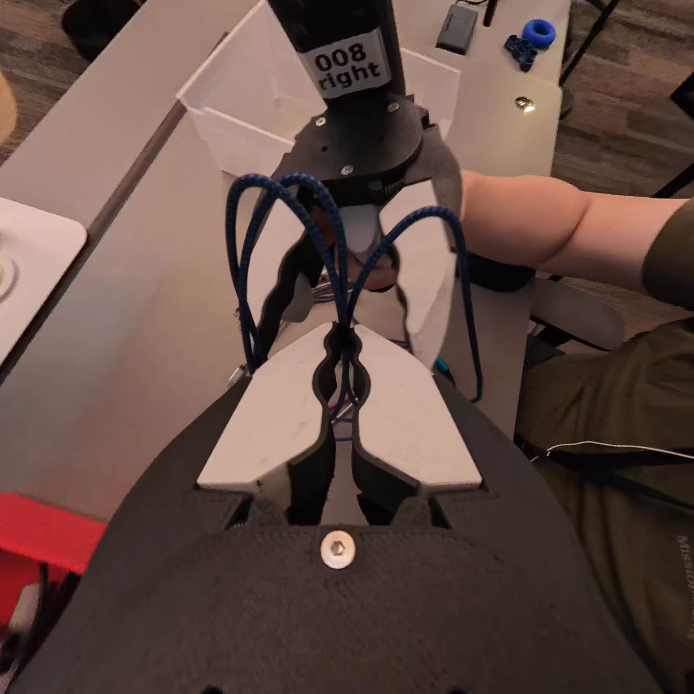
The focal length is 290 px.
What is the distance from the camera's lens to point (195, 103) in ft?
1.136

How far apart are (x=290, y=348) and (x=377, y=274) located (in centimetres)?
12.1

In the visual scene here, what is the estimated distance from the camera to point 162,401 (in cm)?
33.1

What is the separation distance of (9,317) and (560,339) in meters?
0.849

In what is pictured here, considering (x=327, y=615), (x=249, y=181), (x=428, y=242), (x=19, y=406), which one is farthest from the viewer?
(x=19, y=406)

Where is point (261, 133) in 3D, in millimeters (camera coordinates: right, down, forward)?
(-96, -238, 325)

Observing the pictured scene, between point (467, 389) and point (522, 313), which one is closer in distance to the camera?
point (467, 389)

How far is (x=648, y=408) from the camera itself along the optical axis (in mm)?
287

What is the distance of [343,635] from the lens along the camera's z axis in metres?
0.041

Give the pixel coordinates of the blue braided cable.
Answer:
(341,241)

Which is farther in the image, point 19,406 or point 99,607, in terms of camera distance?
point 19,406

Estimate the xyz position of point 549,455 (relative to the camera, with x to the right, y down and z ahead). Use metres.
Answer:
(0.241, 0.130, 0.346)

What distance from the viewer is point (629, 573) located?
0.855ft

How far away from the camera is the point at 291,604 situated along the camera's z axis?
0.044 m

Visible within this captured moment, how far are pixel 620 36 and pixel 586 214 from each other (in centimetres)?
259.3

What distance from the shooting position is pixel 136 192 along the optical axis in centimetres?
40.6

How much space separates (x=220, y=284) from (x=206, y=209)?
11.9 centimetres

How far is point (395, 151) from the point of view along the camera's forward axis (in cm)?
14.2
